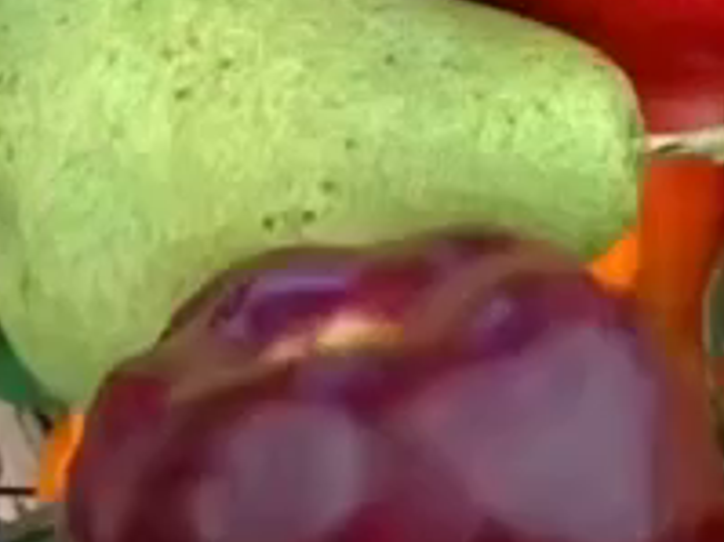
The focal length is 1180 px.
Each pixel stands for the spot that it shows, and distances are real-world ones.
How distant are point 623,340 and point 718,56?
0.222 ft

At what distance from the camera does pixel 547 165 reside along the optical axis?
145 mm

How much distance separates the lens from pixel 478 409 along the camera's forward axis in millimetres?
107

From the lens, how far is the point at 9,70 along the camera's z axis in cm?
14.8

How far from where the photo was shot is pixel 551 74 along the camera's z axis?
146mm

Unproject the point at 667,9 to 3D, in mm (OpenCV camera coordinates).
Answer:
(38, -33, 154)

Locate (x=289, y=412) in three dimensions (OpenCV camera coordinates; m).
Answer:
(-0.007, 0.013, 0.108)

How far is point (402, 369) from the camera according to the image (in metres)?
0.111

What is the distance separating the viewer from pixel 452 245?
0.412ft

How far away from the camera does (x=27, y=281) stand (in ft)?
0.491

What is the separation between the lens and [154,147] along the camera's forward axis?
5.53 inches

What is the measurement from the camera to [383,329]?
11.5 cm

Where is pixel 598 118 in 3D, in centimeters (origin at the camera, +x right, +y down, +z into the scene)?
(2.8, -1.8, 14.6)
